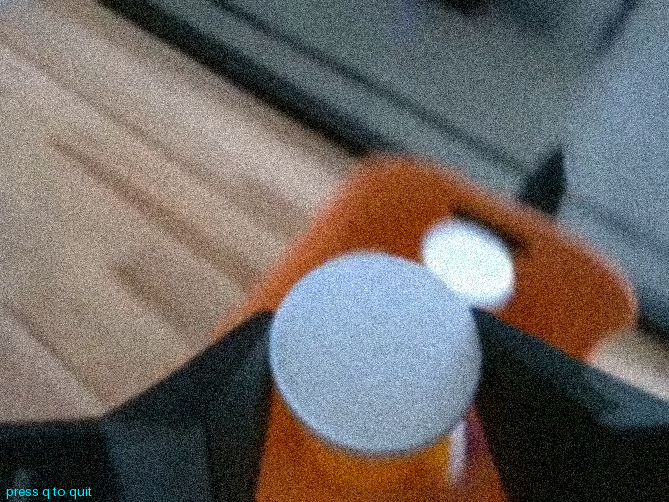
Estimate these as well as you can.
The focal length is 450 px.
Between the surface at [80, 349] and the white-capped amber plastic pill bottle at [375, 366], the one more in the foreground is the white-capped amber plastic pill bottle at [375, 366].
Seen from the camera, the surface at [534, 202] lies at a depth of 31.7 cm.
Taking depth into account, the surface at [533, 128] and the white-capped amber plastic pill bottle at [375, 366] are 212.2 cm apart.
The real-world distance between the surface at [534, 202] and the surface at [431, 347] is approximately 26.0 cm.
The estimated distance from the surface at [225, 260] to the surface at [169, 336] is 5.8 cm.
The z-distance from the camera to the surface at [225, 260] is 28.1 cm.
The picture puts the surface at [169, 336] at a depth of 24.6 cm.
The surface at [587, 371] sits 7.4 cm from the camera.
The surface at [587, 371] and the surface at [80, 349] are 23.8 cm apart.
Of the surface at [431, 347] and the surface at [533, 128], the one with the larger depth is the surface at [533, 128].
